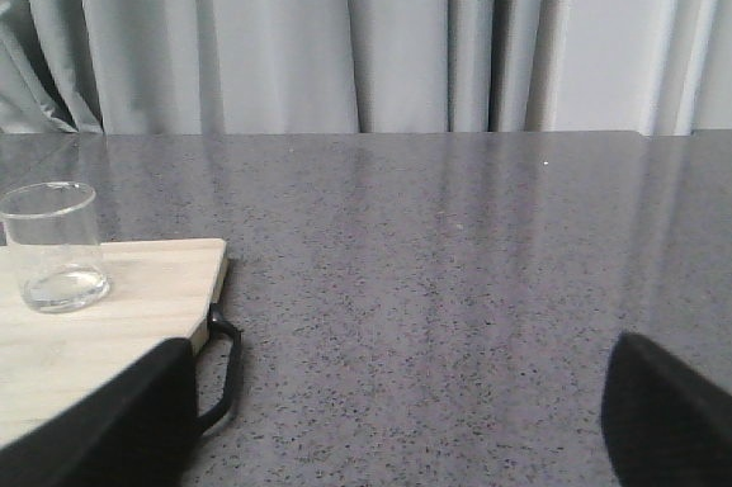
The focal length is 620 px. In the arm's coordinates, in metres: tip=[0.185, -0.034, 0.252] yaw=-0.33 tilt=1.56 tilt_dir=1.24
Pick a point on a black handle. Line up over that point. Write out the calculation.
Black handle: pixel (218, 325)
Spot straight below the gripper: below the image
Offset right in the image ≈ -0.111 m
Offset up in the image ≈ 0.210 m
Image right, in the arm's axes = (cos(yaw), sin(yaw)) = (cos(-0.33), sin(-0.33)) = (0.946, -0.324)
Image up, in the arm's axes = (-sin(yaw), cos(yaw)) = (0.324, 0.946)
Move = offset right × image right + offset up × image up = -0.111 × (0.946, -0.324) + 0.210 × (0.324, 0.946) = (-0.037, 0.235) m
New position = tip + move = (0.185, -0.034) + (-0.037, 0.235) = (0.148, 0.201) m
Length of the move = √((-0.037)² + 0.235²) = 0.238 m
Already lined up (within 0.02 m)? 0.238 ≥ 0.02, so no
